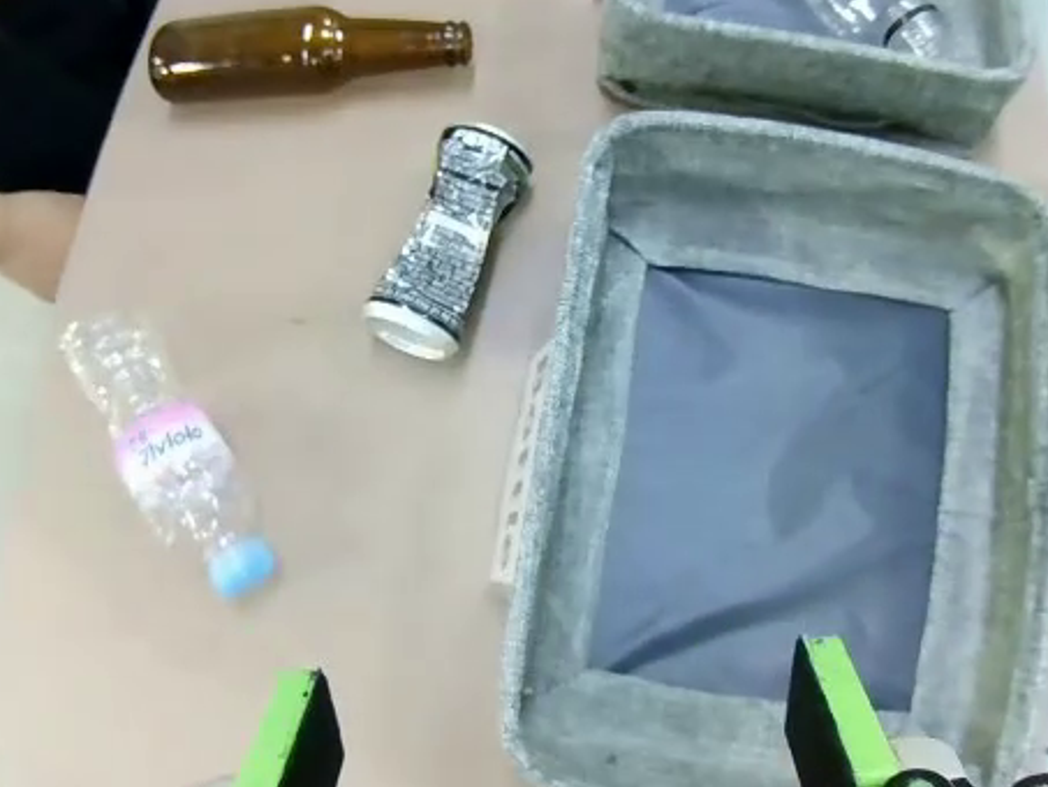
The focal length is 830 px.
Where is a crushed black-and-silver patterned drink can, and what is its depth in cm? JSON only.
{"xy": [415, 311], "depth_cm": 37.8}
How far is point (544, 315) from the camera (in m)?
0.42
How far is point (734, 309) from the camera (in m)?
0.40
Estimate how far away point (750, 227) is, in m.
0.39
